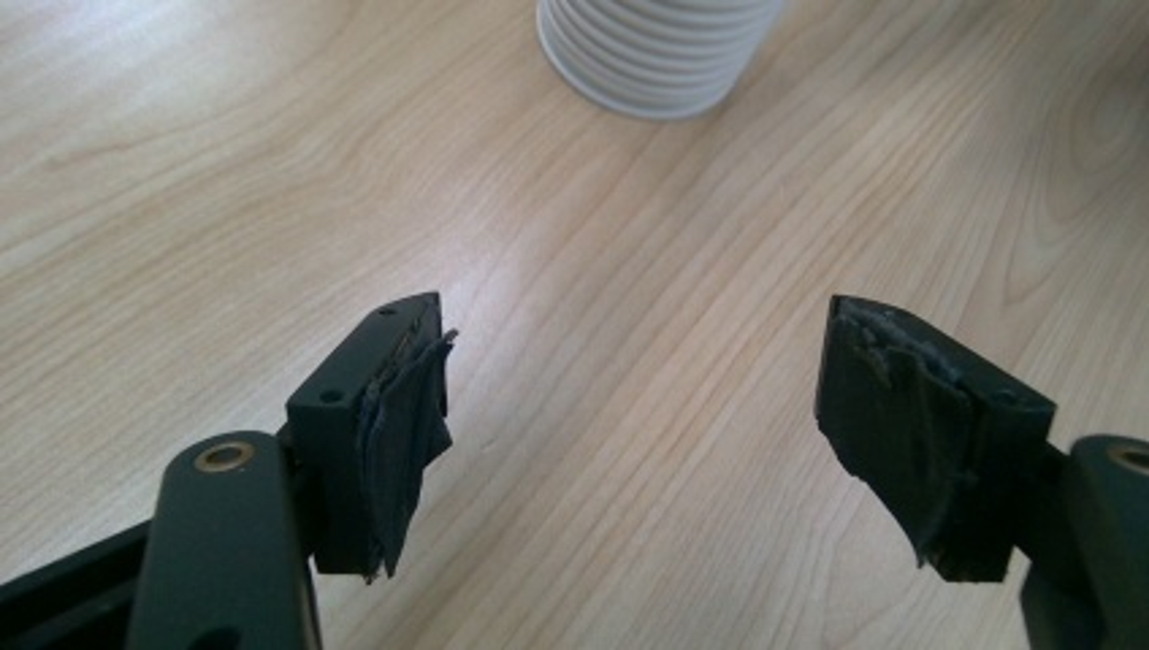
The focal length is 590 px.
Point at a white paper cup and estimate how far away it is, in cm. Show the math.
Position in the image: (651, 55)
Edge pixels: (551, 59), (749, 59)
Size in pixels = 749 - 551 = 198 px
Actual size: about 6.1 cm
Depth = focal length * actual size / size in pixels = 590 * 6.1 / 198 = 18.2 cm
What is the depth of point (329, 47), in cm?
17.7
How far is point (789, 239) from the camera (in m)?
0.183
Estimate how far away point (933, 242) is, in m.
0.193
